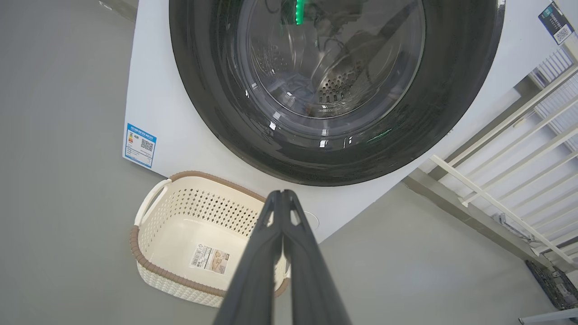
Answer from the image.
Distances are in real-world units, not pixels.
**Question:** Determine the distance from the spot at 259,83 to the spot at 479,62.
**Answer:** 32.4cm

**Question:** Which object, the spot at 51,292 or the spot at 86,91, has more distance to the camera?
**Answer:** the spot at 86,91

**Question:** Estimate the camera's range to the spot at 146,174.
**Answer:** 53.0cm

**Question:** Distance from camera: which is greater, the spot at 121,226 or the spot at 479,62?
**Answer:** the spot at 121,226

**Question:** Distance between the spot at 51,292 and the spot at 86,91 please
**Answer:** 54.3cm

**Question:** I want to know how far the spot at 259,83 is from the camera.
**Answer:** 38.4cm

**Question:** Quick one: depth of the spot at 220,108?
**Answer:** 37.2cm

